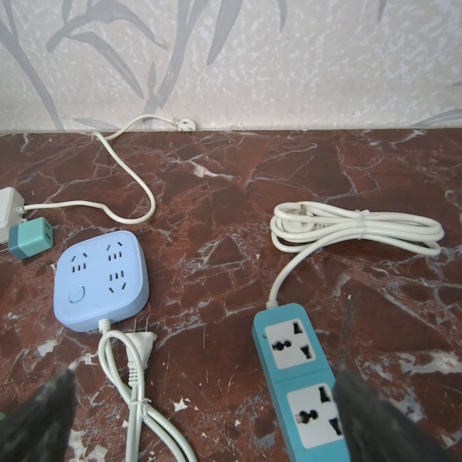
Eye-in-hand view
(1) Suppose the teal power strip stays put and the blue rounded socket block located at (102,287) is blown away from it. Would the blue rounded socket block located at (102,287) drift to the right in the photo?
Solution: no
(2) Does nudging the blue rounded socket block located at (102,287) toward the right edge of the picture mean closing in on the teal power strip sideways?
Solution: yes
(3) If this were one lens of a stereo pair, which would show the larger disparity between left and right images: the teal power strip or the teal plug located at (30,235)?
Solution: the teal power strip
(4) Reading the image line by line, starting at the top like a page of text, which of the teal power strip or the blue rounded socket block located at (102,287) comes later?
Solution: the teal power strip
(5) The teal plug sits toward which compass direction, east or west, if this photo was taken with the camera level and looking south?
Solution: east
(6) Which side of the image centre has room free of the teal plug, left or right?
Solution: right
